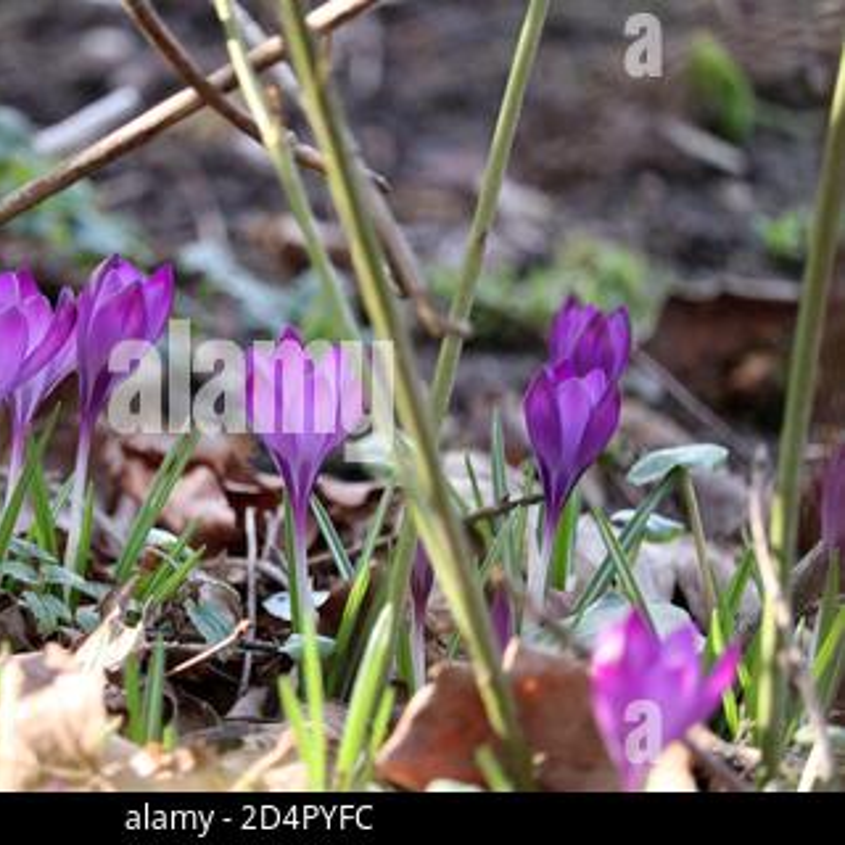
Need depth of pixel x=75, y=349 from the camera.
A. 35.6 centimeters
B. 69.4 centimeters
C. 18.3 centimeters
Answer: B. 69.4 centimeters
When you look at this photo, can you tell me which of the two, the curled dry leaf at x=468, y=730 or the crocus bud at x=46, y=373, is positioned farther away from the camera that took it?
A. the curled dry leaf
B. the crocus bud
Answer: B. the crocus bud
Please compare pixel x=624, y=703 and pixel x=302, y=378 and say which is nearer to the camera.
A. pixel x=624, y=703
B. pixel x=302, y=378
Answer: A. pixel x=624, y=703
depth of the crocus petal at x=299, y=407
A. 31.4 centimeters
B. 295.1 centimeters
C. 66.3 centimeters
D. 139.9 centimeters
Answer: C. 66.3 centimeters
